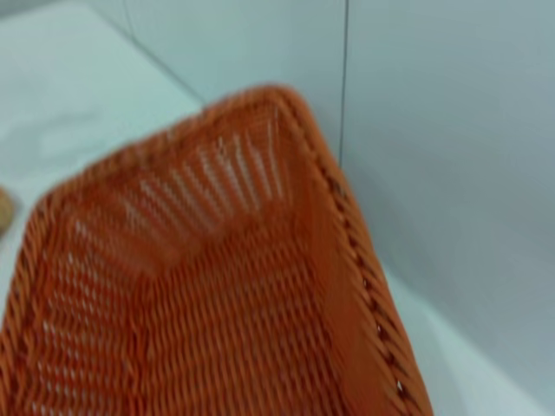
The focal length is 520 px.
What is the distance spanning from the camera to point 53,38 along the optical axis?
769mm

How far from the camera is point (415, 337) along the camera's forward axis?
38.5 cm

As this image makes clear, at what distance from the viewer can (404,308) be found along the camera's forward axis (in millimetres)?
400

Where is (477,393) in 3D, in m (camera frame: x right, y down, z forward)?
(0.131, 0.124, 0.358)

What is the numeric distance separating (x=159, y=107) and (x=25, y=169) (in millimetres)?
161

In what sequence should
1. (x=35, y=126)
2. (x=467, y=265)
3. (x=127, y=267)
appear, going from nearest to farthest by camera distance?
(x=467, y=265), (x=127, y=267), (x=35, y=126)

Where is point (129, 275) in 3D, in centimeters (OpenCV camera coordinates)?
(-12.8, 5.5, 43.9)

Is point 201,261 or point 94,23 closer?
point 201,261

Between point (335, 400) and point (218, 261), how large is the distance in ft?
0.51

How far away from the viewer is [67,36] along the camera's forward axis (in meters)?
0.77

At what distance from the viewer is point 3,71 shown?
70.9cm

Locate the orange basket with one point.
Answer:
(218, 295)

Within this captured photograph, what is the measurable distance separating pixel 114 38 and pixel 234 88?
0.34 metres

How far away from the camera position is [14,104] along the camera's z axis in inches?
25.39

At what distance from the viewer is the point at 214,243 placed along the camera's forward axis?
46.3 centimetres

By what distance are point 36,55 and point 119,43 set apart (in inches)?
4.49

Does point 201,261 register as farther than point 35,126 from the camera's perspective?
No

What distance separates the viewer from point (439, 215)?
33.1 cm
